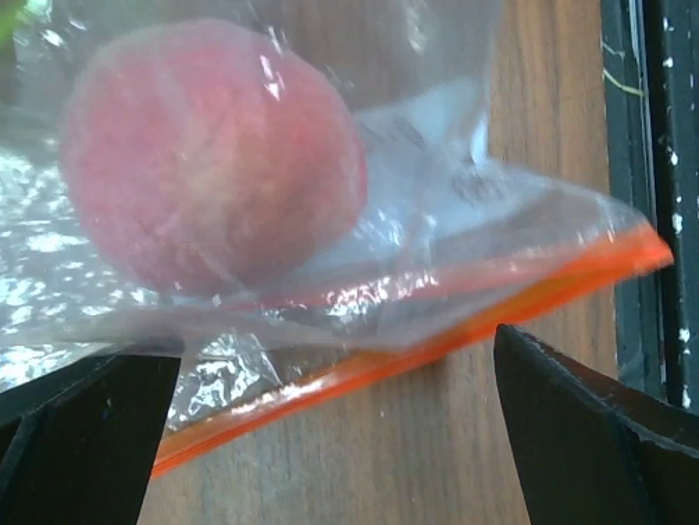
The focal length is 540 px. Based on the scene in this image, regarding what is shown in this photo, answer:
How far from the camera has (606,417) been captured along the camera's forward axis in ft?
0.274

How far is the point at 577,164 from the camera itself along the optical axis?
191 millimetres

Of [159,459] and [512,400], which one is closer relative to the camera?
[512,400]

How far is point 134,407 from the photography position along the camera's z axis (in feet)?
0.394

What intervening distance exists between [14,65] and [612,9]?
208 millimetres

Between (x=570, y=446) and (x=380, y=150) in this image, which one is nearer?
(x=570, y=446)

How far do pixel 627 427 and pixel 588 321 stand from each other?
0.126 meters

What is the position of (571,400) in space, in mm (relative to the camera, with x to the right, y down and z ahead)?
(39, 24, 94)

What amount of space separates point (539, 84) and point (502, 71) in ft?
0.047

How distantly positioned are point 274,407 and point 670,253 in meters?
0.155

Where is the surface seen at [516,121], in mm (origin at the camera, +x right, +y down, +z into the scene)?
(59, -50, 189)

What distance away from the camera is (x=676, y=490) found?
0.210 feet

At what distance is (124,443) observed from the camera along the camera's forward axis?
11.6 cm

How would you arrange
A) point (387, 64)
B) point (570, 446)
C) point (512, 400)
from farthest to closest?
point (387, 64)
point (512, 400)
point (570, 446)

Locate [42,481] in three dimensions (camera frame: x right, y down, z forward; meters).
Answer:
(-0.048, 0.034, 0.086)

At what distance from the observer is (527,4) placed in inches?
7.28

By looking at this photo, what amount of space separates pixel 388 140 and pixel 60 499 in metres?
0.138

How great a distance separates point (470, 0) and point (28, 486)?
0.183 m

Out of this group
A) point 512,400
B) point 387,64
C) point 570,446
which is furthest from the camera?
point 387,64

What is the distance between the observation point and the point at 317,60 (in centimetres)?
18.0

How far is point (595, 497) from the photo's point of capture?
0.282 ft

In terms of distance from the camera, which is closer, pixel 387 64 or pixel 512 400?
pixel 512 400

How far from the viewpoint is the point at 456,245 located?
0.615ft
